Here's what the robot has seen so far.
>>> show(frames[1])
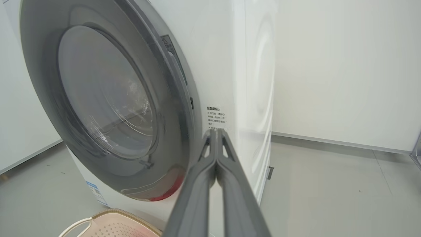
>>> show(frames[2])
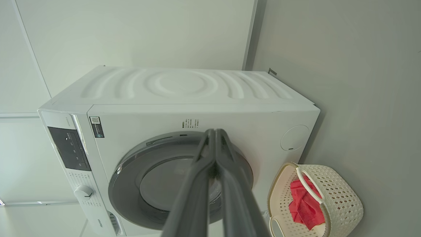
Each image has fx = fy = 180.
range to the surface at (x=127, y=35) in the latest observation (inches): 35.9
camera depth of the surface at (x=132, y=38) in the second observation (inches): 36.4
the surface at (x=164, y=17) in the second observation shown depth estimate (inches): 36.2
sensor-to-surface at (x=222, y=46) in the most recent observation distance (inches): 40.4
